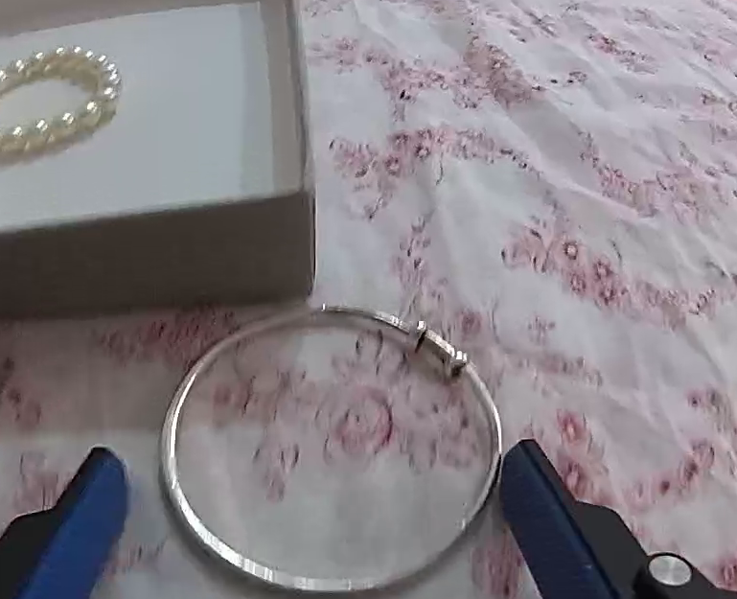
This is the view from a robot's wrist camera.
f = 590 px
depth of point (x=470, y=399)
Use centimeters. 13.3 cm
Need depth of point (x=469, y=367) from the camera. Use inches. 5.4 in
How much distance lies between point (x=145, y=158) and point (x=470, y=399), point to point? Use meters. 0.124 m
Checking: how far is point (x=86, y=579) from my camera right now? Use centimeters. 8.5 cm
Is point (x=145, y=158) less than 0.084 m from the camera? no
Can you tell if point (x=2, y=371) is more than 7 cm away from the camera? yes
